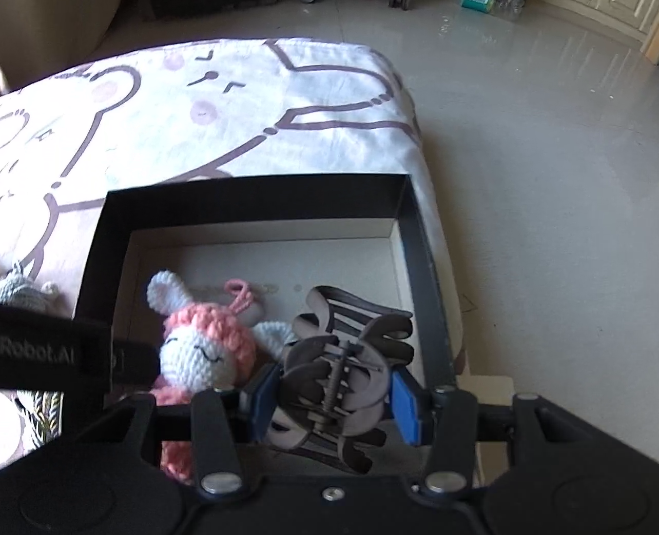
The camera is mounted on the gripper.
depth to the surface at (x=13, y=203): 11.0 in.
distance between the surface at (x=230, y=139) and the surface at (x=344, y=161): 4.1 in.
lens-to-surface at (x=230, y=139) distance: 12.7 in.
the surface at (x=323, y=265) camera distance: 10.1 in.
